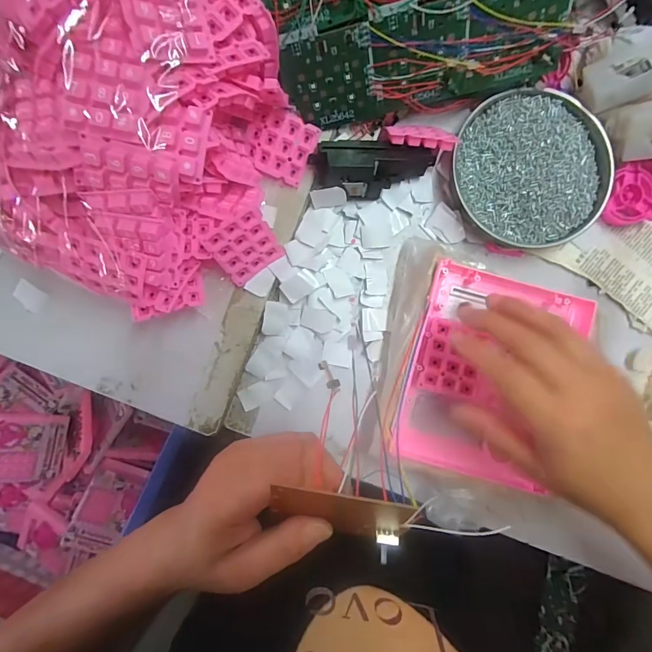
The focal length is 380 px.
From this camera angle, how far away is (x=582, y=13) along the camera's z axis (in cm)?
34.5

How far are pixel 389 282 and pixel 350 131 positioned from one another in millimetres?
140

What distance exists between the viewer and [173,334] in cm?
34.0

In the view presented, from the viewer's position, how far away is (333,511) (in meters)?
0.21

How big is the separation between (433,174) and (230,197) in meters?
0.18

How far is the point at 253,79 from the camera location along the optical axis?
10.93 inches

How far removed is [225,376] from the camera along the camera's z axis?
335 millimetres

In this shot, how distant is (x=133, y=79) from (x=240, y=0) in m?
0.10

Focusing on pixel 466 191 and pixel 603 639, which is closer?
pixel 466 191

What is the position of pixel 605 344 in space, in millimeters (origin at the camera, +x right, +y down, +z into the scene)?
(257, 17, 353)

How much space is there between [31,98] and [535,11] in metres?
0.35

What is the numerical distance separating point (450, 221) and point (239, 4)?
0.741 feet

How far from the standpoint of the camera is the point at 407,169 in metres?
0.33

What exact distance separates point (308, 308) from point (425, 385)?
0.392 feet

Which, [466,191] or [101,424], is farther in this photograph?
[101,424]

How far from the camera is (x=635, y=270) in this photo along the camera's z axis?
0.35m

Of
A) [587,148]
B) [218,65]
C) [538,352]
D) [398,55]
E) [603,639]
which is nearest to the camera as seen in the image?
[538,352]

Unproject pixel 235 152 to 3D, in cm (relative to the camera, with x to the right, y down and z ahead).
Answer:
(-7.4, -14.3, 31.6)

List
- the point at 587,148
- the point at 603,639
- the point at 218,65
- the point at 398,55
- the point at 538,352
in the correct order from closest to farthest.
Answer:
the point at 538,352
the point at 218,65
the point at 398,55
the point at 587,148
the point at 603,639

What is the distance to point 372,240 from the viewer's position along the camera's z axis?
1.141 feet

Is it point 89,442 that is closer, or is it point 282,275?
point 282,275

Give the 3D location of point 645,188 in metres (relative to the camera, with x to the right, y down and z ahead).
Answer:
(0.280, -0.120, 0.337)

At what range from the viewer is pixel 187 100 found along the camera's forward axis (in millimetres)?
256
